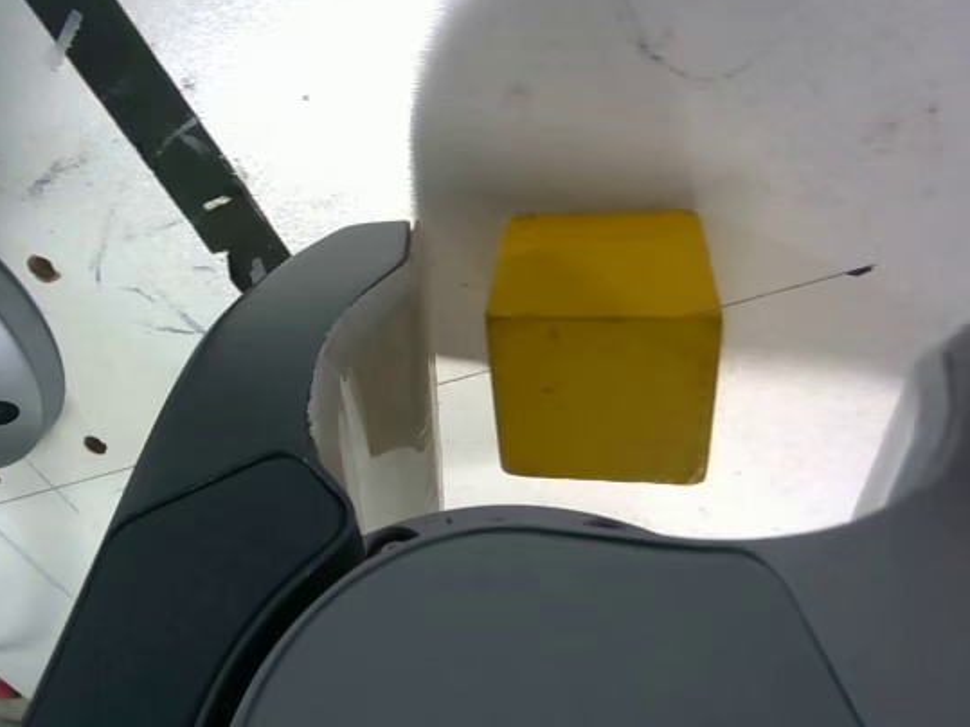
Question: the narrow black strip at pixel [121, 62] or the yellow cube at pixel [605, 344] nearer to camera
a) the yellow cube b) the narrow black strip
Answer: a

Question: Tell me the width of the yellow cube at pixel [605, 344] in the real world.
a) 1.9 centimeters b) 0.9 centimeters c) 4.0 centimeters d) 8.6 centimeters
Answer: c

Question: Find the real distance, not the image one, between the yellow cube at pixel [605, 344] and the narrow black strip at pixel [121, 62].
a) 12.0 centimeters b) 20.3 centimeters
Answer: a

